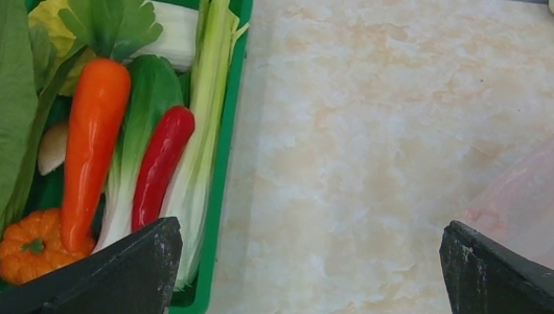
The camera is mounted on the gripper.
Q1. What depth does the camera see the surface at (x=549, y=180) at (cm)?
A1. 32.7

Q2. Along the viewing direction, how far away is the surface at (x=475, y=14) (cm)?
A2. 60.7

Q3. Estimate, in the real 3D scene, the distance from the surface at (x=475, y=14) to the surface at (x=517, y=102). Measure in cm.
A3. 14.4

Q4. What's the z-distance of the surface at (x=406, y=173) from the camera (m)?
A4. 0.499

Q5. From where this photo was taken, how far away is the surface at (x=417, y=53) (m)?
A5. 0.574

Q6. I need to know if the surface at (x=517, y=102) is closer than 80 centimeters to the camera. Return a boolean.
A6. true

